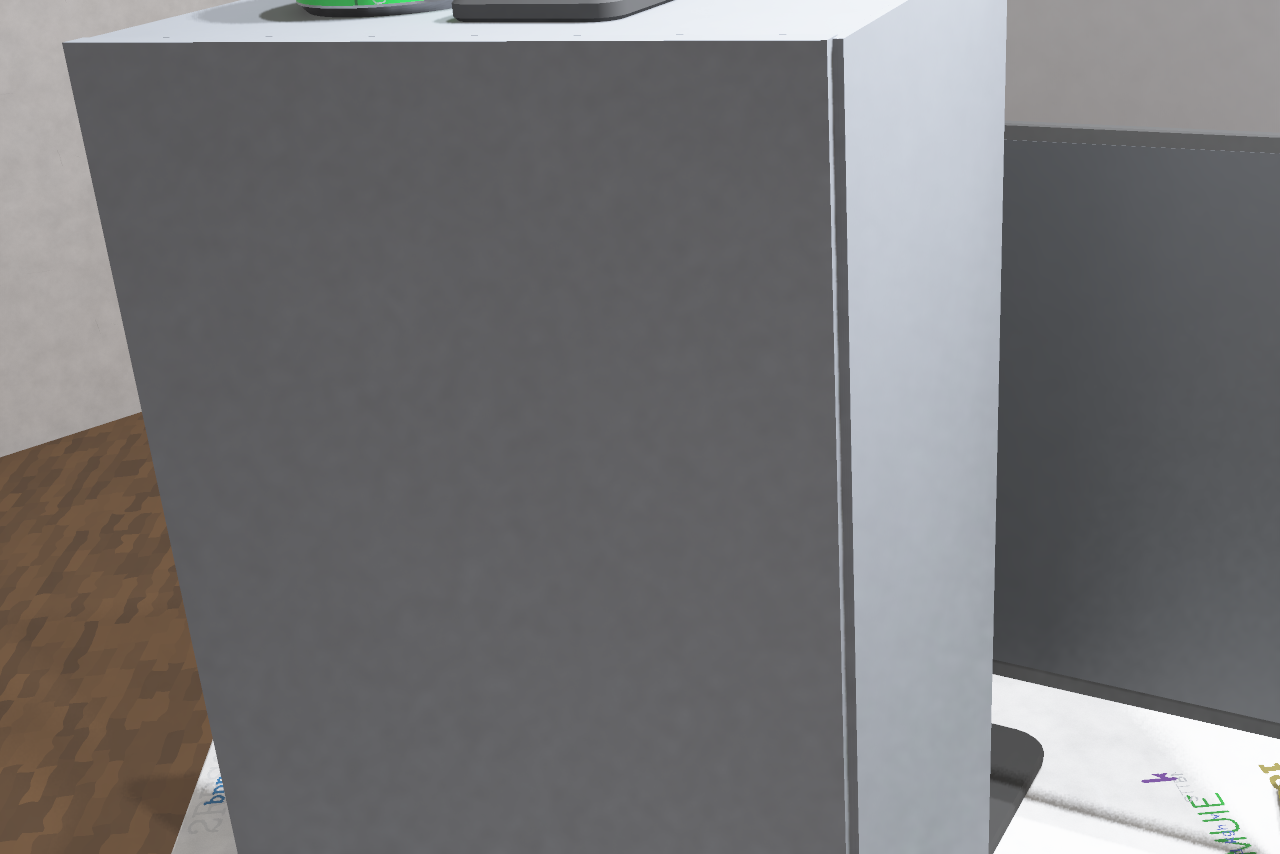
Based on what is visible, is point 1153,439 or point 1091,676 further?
point 1091,676

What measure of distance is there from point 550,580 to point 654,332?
0.385ft

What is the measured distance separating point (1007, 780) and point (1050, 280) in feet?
1.206

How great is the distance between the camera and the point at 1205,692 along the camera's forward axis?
0.903 metres

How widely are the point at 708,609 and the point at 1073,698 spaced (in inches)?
25.91

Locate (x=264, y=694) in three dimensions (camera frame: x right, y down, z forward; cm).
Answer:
(-16.7, 11.9, 67.9)

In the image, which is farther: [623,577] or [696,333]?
[623,577]

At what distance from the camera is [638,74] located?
0.490 meters

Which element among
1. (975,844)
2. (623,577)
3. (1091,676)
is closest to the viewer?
(623,577)

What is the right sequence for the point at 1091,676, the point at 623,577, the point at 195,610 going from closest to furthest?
1. the point at 623,577
2. the point at 195,610
3. the point at 1091,676

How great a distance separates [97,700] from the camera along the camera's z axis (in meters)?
2.450

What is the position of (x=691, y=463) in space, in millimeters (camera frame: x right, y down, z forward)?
(18, 13, 540)

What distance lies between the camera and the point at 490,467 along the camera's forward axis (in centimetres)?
57.7

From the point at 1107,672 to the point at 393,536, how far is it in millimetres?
512

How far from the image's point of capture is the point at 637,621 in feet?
1.894

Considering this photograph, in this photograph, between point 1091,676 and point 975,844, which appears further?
point 1091,676

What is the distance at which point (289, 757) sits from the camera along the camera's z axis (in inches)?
27.12

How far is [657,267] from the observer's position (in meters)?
0.515

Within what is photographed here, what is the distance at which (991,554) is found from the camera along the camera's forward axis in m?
0.782

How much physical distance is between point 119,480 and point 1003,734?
2574 millimetres

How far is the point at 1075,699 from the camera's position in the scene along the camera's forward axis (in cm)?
113.2

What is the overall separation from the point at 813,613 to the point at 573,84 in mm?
202

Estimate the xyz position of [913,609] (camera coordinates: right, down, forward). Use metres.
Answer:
(0.113, 0.075, 0.629)
